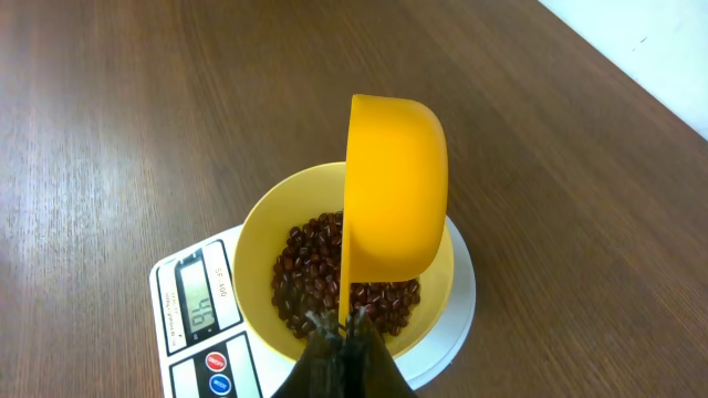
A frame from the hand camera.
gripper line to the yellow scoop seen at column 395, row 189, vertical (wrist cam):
up 3.2 centimetres
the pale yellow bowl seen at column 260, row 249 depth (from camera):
21.4 centimetres
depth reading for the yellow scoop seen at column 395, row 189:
9.9 centimetres
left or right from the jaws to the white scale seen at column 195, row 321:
left
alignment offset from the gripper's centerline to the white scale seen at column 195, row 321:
left 10.8 centimetres and down 10.8 centimetres
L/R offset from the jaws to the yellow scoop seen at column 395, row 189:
right 1.2 centimetres
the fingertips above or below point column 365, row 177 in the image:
below
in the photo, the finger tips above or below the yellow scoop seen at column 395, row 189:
below
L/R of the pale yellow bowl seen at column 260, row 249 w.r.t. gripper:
left
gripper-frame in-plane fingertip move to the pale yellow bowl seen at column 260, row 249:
left 5.5 centimetres and down 4.6 centimetres
